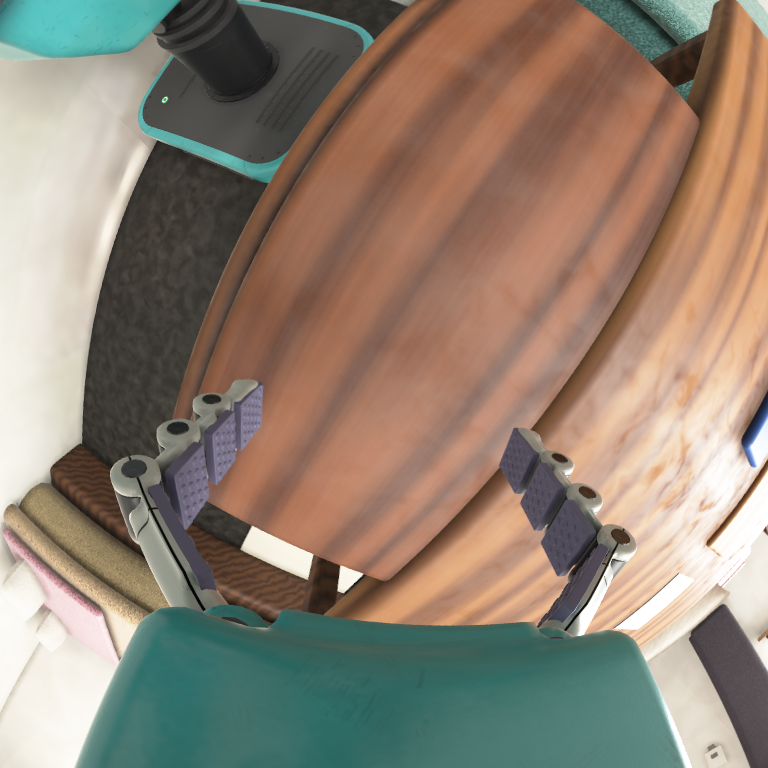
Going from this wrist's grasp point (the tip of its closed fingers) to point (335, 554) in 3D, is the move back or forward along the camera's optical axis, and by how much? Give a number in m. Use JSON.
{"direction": "forward", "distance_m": 0.095}

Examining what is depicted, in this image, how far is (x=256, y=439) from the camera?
0.205 m

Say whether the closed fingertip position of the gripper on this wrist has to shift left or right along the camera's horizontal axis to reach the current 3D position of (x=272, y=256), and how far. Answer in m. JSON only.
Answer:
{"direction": "left", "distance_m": 0.063}

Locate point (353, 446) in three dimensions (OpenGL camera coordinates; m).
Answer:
(-0.019, -0.039, -0.206)

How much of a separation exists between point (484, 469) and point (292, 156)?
0.236m

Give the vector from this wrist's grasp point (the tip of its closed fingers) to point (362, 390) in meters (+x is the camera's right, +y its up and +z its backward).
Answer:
(-0.014, 0.016, -0.044)

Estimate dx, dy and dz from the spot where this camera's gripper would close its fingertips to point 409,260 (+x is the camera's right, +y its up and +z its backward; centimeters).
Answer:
(1.2, 8.5, -1.8)

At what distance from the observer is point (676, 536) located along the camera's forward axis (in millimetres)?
245

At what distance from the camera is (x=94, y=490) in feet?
3.280

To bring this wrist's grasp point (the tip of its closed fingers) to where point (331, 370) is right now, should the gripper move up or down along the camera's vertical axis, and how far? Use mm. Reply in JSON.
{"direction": "up", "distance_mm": 28}

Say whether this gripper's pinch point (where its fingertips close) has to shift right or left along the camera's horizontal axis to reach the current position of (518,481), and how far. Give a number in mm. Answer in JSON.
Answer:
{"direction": "right", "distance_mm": 57}

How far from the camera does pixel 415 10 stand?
118 mm

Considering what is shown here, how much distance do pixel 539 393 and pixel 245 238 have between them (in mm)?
208

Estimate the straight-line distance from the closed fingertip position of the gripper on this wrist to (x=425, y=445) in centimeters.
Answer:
6.5

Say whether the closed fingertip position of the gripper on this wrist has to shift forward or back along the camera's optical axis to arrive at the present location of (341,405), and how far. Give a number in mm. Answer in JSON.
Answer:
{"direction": "forward", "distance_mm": 48}

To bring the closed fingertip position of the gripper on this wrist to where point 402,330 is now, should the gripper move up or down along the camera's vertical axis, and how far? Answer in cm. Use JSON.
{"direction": "up", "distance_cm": 4.9}

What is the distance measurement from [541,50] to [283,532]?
0.389 m

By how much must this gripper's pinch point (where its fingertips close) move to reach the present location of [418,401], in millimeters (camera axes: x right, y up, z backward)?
(18, 9, -47)

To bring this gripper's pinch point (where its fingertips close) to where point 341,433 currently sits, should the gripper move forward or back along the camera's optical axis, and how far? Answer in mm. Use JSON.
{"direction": "forward", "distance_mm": 54}

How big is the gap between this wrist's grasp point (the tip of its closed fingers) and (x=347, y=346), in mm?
58
